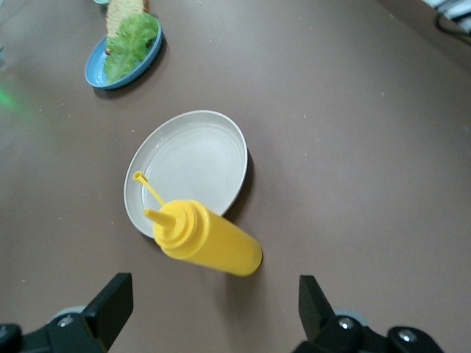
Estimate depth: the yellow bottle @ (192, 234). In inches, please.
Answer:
8.2 in
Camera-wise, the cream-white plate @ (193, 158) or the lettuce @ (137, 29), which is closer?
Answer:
the cream-white plate
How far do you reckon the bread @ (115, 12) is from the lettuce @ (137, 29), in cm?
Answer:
11.1 cm
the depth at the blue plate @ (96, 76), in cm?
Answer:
61.6 cm
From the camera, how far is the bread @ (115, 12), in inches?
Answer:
24.7 in
